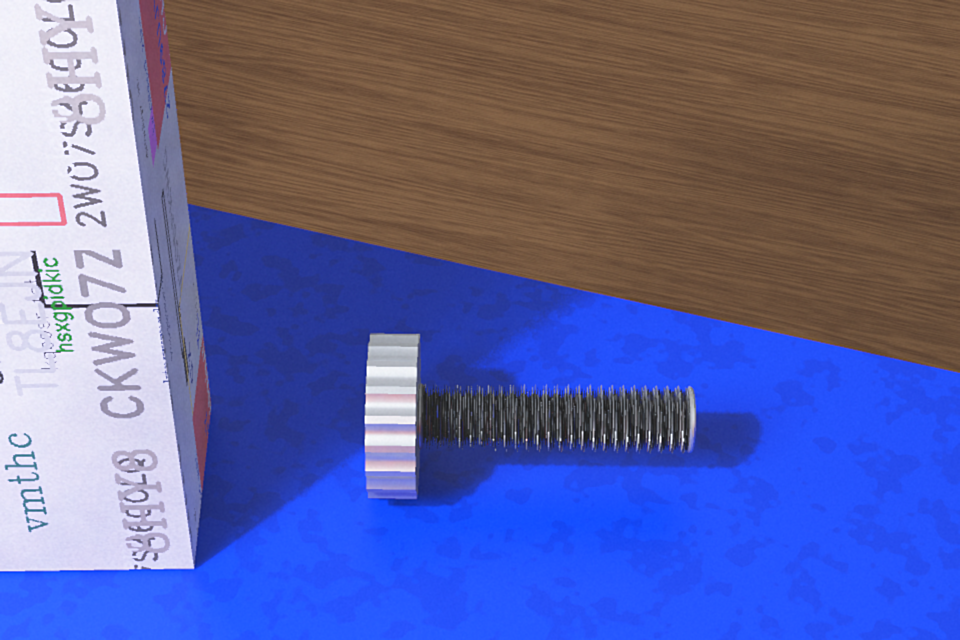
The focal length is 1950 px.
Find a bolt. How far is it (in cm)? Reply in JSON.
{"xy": [500, 417], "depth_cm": 44.9}
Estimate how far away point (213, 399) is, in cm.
48.4
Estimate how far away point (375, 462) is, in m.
0.438
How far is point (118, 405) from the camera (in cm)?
40.7
